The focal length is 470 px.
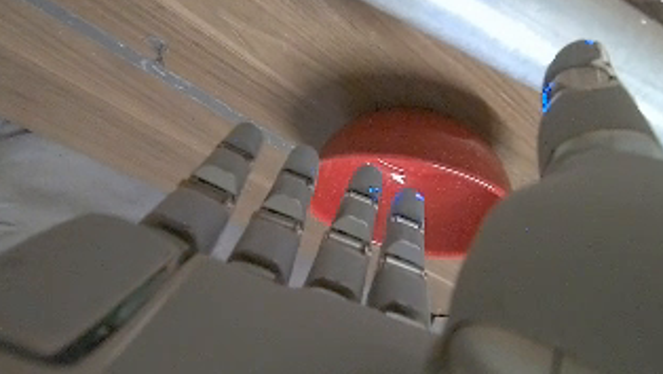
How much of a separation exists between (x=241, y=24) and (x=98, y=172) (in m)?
0.37

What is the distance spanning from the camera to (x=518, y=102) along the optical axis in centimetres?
27.2

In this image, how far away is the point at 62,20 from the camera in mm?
317

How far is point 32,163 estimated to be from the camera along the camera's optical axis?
521 millimetres

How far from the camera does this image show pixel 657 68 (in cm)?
18.3

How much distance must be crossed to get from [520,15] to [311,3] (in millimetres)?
114

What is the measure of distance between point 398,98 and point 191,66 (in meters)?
0.14

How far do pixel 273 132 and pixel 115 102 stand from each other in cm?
14.0

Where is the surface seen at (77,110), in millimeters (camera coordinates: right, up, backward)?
(-232, 65, -444)

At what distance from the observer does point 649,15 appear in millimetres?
194

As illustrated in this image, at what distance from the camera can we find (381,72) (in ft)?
0.92

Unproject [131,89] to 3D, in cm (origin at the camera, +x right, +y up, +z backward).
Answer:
(-15.6, 7.1, -37.9)

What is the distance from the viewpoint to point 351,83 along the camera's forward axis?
0.30m

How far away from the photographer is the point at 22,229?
0.50 metres

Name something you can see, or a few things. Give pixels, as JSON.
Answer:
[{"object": "roll", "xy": [626, 72]}, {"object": "bowl", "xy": [410, 178]}]
